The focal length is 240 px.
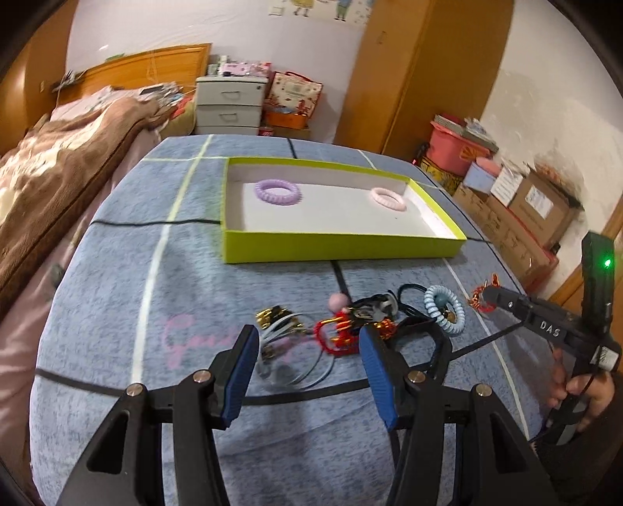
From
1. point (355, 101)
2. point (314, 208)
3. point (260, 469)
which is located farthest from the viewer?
point (355, 101)

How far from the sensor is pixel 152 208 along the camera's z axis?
0.696 feet

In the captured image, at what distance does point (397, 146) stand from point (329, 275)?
1134 mm

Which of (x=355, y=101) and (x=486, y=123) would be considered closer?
(x=486, y=123)

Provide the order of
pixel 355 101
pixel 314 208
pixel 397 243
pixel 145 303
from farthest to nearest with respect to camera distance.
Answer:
pixel 355 101, pixel 314 208, pixel 397 243, pixel 145 303

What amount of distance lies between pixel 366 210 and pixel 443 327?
0.173 meters

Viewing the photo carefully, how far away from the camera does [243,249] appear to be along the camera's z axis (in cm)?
17.8

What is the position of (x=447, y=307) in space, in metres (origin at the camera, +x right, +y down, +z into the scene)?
(0.133, 0.038, 0.200)

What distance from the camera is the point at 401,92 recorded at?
0.834 meters

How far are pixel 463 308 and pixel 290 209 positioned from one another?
0.217 meters

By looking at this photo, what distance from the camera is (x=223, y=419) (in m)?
0.061

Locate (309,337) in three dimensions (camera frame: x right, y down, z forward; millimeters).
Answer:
(1, 48, 160)

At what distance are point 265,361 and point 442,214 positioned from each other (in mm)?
289

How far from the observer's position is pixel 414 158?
3.569ft

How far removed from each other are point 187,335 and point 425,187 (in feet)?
1.530

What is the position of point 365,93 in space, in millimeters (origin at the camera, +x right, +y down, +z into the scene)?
(355, -1076, 1159)

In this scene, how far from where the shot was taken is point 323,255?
20.4cm

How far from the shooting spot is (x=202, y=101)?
980 millimetres

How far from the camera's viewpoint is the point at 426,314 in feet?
0.643

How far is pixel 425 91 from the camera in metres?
0.811

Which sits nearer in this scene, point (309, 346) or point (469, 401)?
point (469, 401)

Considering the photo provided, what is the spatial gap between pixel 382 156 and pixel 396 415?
53.5cm

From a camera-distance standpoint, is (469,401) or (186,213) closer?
(469,401)
